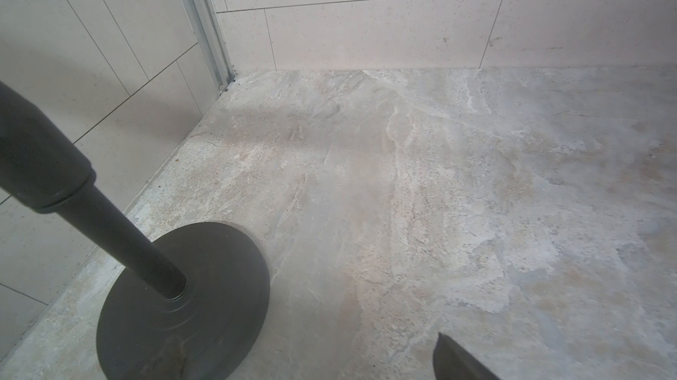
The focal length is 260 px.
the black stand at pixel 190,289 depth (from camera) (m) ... 0.172
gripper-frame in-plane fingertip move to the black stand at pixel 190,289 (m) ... 0.081 left, then 0.043 down
